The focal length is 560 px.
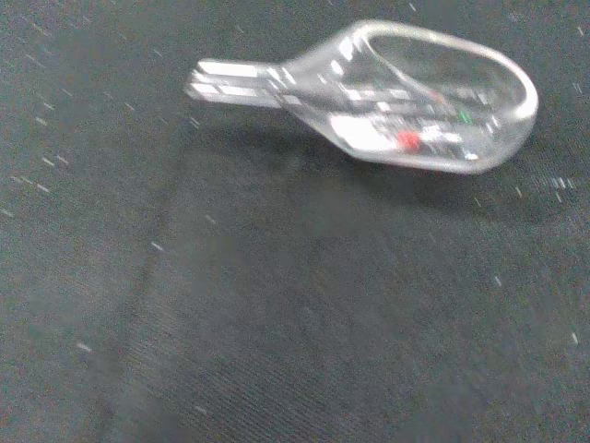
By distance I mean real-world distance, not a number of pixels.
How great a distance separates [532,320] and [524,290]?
0.010 m

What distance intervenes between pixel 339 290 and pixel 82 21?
0.715 ft

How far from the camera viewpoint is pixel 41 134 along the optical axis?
0.806 feet

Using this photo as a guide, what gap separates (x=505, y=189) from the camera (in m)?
0.199

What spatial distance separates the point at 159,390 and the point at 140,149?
0.103 m

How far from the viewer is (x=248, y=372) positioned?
0.173m

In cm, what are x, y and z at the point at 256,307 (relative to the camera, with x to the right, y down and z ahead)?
(-1.3, 2.8, 18.5)

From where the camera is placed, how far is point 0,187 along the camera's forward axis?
227mm

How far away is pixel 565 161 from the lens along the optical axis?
7.99 inches

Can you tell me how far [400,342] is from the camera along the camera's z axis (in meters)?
0.174

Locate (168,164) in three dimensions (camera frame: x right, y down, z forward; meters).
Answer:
(-0.052, -0.023, 0.225)

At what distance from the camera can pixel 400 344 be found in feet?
0.569

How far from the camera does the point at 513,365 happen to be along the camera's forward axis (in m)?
0.167

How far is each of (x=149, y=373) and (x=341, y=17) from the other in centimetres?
18.4

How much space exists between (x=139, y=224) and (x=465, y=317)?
0.119 meters

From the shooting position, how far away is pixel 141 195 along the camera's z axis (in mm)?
217

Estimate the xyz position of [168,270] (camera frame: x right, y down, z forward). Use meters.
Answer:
(-0.045, 0.017, 0.196)

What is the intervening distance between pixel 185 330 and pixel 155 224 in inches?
1.79

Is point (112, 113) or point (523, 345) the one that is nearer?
point (523, 345)

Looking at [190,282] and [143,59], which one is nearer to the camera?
[190,282]
